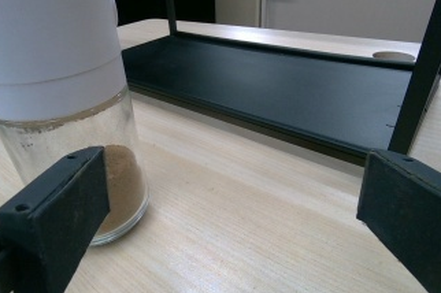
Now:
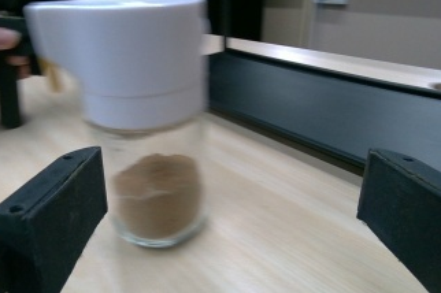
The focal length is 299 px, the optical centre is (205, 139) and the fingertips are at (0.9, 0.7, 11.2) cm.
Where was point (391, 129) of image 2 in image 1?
[336, 100]
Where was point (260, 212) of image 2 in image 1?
[210, 196]
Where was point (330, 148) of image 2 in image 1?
[281, 125]
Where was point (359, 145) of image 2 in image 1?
[308, 119]
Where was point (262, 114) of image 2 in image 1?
[210, 95]
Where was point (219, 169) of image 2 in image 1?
[163, 154]
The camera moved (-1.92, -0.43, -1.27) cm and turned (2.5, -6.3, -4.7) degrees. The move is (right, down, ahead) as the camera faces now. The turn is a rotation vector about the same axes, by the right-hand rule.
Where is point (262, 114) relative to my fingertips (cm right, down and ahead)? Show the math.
In image 1: (210, 95)
Lens distortion: small
With the camera's turn undone = (210, 95) rotated by (-2.5, 6.3, 4.7) degrees = (246, 110)
Shift in x = 246 - 262 = -16 px
Pixels from centre = 246 - 205 = 41 px
Depth = (focal length · move right - pixels from centre · move ahead) / shift = (299 · (-1.92) - 41 · (-1.27)) / (-16) = (-574.08 - (-52.07)) / (-16) = -522.01 / (-16) = 32.6 cm
Right of the camera = (x - centre x) · depth / focal length = (262 - 205) · 32.6 / 299 = 6.2 cm
Down from the camera = (y - centre y) · depth / focal length = (114 - 139) · 32.6 / 299 = -2.7 cm
From the fingertips = (right, down, depth) - fingertips = (6.2, -2.7, 32.6) - (0.9, 0.7, 11.2) = (5.3, -3.4, 21.4) cm
Would the fingertips close on that exact spot? no
